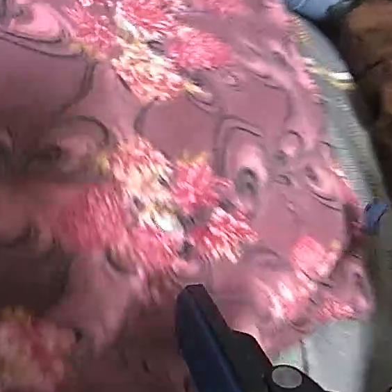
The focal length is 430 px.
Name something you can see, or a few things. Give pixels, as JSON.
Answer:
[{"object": "small pink floral garment", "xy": [119, 116]}]

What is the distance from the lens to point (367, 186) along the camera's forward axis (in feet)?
1.058

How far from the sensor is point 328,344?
0.227 metres

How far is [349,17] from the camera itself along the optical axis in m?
0.407

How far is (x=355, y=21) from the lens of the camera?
40.1cm

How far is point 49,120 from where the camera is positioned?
0.378 ft

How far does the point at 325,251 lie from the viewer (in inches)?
7.68

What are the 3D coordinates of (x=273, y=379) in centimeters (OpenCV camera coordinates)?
(1.7, 3.6, 7.9)

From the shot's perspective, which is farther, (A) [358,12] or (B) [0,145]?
(A) [358,12]

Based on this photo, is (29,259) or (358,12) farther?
(358,12)

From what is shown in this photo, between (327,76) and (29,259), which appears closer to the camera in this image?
(29,259)

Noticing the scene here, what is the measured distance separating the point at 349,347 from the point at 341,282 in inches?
2.60

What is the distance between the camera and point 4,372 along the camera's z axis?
0.099 meters

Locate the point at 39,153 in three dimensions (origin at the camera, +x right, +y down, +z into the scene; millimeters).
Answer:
(-43, -12, 110)

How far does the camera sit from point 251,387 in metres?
0.077

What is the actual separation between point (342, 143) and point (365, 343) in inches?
5.70

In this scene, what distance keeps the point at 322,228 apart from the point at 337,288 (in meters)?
0.033

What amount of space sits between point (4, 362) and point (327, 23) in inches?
18.09
